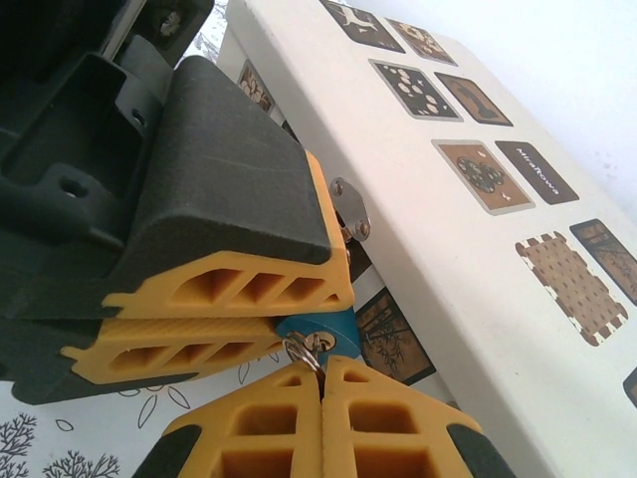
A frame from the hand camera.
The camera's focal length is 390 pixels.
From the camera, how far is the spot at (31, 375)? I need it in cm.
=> Around 6.8cm.
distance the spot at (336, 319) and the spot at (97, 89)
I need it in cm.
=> Around 7.3cm.
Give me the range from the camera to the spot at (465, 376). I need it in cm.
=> Around 10.1cm.
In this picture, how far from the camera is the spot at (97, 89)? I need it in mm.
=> Around 63mm.
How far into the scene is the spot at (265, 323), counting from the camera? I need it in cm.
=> Around 9.6cm.
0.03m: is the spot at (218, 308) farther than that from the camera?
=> Yes.
